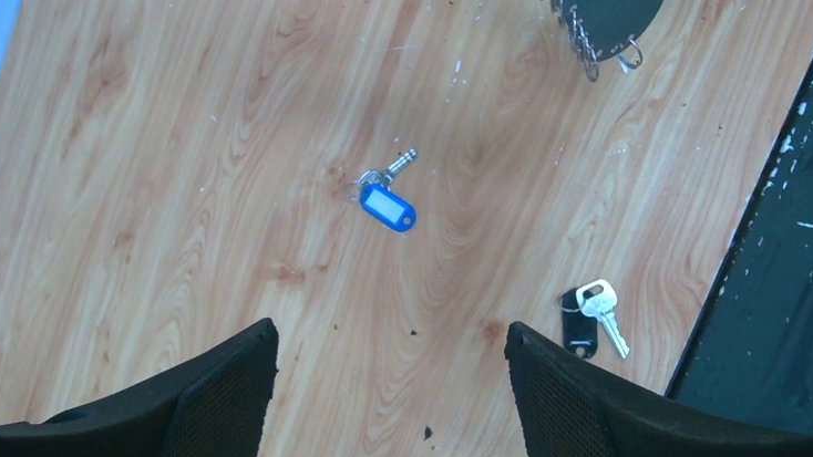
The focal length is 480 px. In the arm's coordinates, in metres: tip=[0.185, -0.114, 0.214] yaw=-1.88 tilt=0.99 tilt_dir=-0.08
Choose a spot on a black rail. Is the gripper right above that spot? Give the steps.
Black rail: at (788, 220)
Going straight down, the gripper lands at: (486, 317)
Offset right in the image ≈ 0.181 m
Offset up in the image ≈ 0.063 m
Image right, in the arm's axes = (cos(yaw), sin(yaw)) = (cos(-1.88), sin(-1.88)) = (-0.304, -0.953)
Image up, in the arm's axes = (-sin(yaw), cos(yaw)) = (0.953, -0.304)
Move = offset right * image right + offset up * image up = 0.181 * (-0.304, -0.953) + 0.063 * (0.953, -0.304) = (0.005, -0.192) m
Target = tip + move = (0.185, -0.114) + (0.005, -0.192) = (0.190, -0.306) m
Length of the move = sqrt(0.005^2 + (-0.192)^2) = 0.192 m
Lined up (within 0.02 m)? 0.192 >= 0.02, so no
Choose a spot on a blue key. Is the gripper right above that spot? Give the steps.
Blue key: at (389, 205)
Going straight down, the gripper lands at: (486, 317)
Offset right in the image ≈ -0.072 m
Offset up in the image ≈ 0.083 m
Image right, in the arm's axes = (cos(yaw), sin(yaw)) = (cos(-1.88), sin(-1.88)) = (-0.304, -0.953)
Image up, in the arm's axes = (-sin(yaw), cos(yaw)) = (0.953, -0.304)
Move = offset right * image right + offset up * image up = -0.072 * (-0.304, -0.953) + 0.083 * (0.953, -0.304) = (0.101, 0.043) m
Target = tip + move = (0.185, -0.114) + (0.101, 0.043) = (0.286, -0.071) m
Length of the move = sqrt(0.101^2 + 0.043^2) = 0.110 m
Lined up (within 0.02 m)? 0.110 >= 0.02, so no
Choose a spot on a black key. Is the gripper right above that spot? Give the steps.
Black key: at (579, 322)
Going straight down, the gripper lands at: (486, 317)
Offset right in the image ≈ 0.063 m
Offset up in the image ≈ -0.002 m
Image right, in the arm's axes = (cos(yaw), sin(yaw)) = (cos(-1.88), sin(-1.88)) = (-0.304, -0.953)
Image up, in the arm's axes = (-sin(yaw), cos(yaw)) = (0.953, -0.304)
Move = offset right * image right + offset up * image up = 0.063 * (-0.304, -0.953) + (-0.002) * (0.953, -0.304) = (-0.021, -0.059) m
Target = tip + move = (0.185, -0.114) + (-0.021, -0.059) = (0.164, -0.173) m
Length of the move = sqrt((-0.021)^2 + (-0.059)^2) = 0.063 m
Lined up (within 0.02 m)? 0.063 >= 0.02, so no
